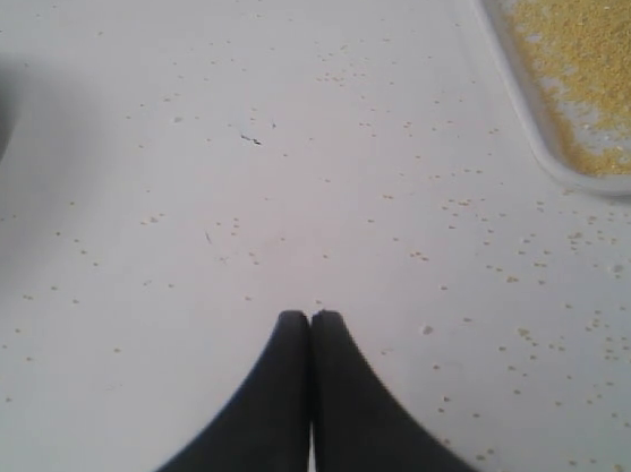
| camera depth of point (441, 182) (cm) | 28.6 |
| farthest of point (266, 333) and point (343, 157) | point (343, 157) |
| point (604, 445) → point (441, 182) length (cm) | 13.4 |
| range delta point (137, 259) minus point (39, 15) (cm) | -13.3 |
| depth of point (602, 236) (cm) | 26.2 |
